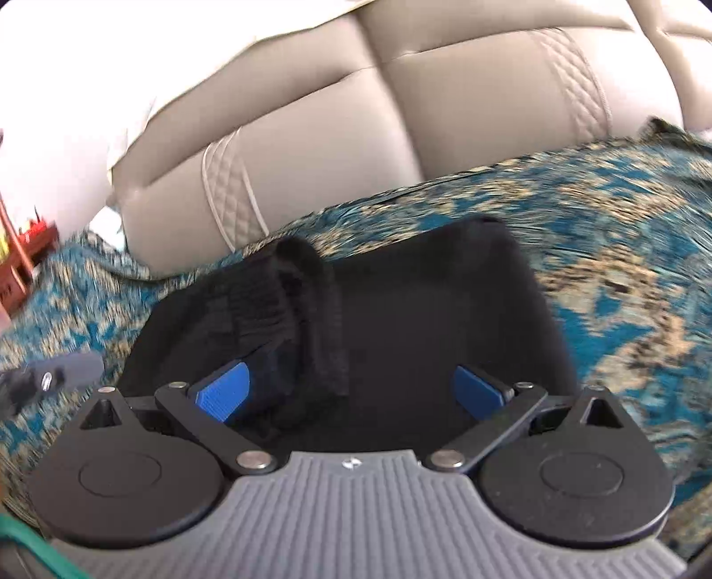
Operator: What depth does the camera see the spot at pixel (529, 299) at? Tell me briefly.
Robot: Measured from the camera, the spot at pixel (529, 299) is 185 mm away.
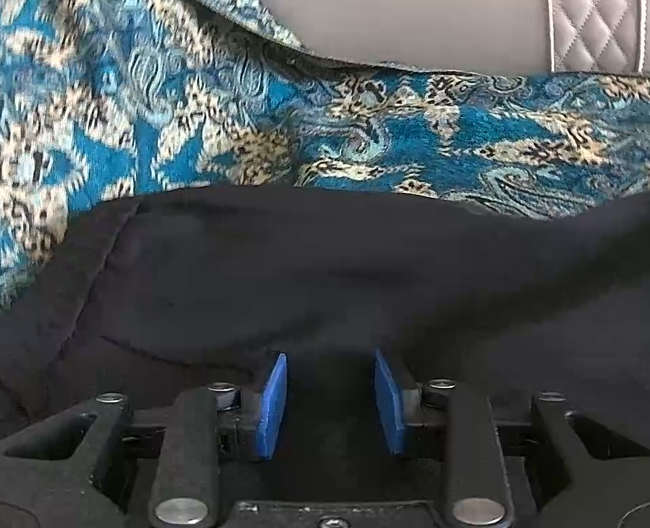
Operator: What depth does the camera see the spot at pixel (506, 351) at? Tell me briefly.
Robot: Measured from the camera, the spot at pixel (506, 351) is 143 mm away.
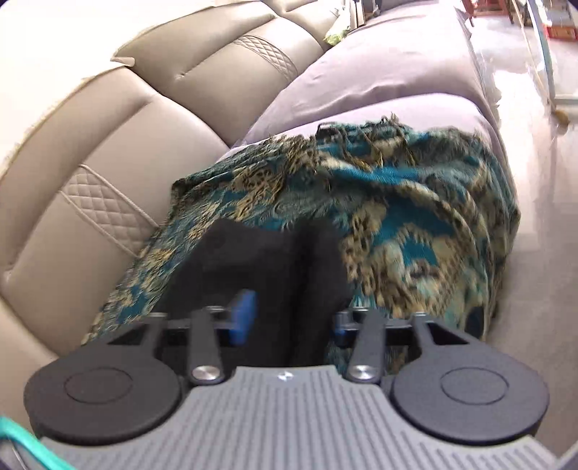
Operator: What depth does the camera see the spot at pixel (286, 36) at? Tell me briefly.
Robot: Measured from the camera, the spot at pixel (286, 36) is 816 mm away.
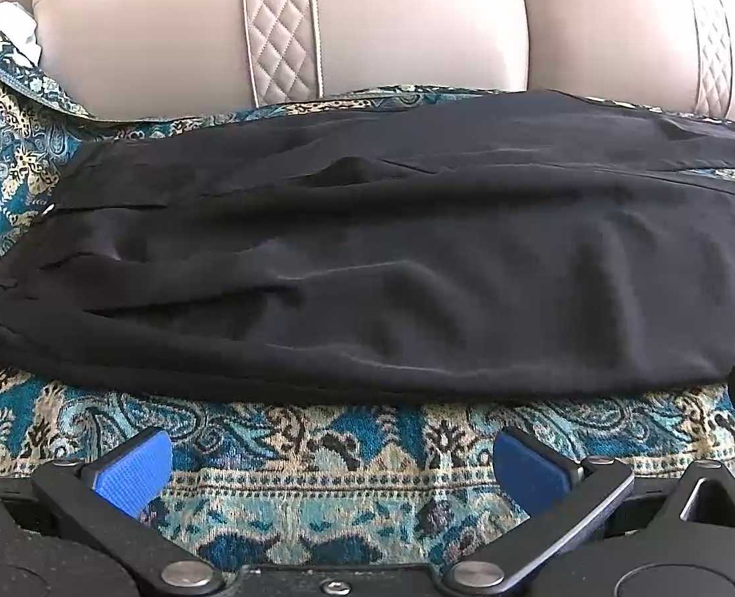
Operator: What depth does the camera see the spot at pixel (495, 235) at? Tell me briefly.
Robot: Measured from the camera, the spot at pixel (495, 235) is 325 mm away.
